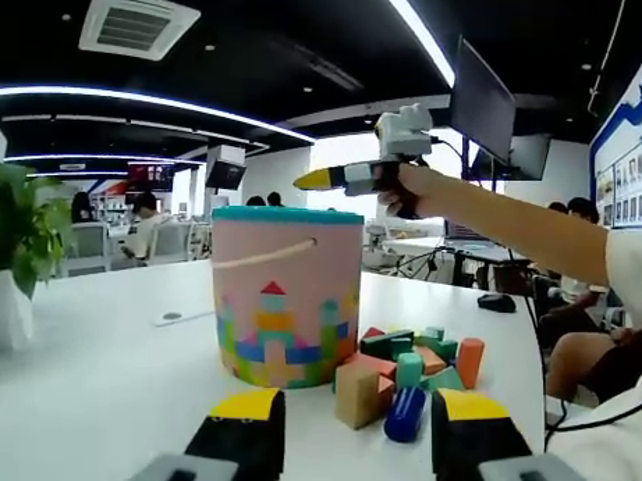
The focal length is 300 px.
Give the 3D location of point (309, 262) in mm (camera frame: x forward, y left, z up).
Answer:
(297, 11, -22)

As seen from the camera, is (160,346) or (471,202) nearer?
(471,202)

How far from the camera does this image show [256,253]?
0.962 ft

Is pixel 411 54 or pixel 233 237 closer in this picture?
pixel 233 237

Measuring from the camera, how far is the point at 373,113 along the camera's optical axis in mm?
4429

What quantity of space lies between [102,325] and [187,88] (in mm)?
4312

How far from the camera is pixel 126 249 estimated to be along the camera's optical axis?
239.8 centimetres

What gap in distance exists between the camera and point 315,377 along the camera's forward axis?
311 mm

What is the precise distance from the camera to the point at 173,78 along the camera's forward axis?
321.6 cm

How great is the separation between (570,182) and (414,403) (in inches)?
190.18

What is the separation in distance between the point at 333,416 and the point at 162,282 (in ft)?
2.26

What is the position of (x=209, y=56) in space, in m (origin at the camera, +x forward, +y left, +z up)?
(2.852, 1.391, 2.240)

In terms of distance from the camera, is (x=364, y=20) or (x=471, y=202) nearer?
(x=471, y=202)

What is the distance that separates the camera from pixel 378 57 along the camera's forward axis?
300.6 centimetres

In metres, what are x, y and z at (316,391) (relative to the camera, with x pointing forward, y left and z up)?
(0.303, 0.008, -0.171)

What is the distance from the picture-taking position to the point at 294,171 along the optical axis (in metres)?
6.31

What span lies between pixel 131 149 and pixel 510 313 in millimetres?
7426

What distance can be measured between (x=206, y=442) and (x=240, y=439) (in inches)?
0.42

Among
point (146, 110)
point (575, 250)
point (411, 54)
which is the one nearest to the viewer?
point (575, 250)

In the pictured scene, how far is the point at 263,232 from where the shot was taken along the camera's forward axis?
0.954 feet

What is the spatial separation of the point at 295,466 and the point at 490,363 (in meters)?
0.31

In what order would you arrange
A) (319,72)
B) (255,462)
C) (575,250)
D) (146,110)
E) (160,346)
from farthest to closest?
(146,110)
(319,72)
(160,346)
(575,250)
(255,462)

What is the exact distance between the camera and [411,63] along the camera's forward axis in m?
3.02
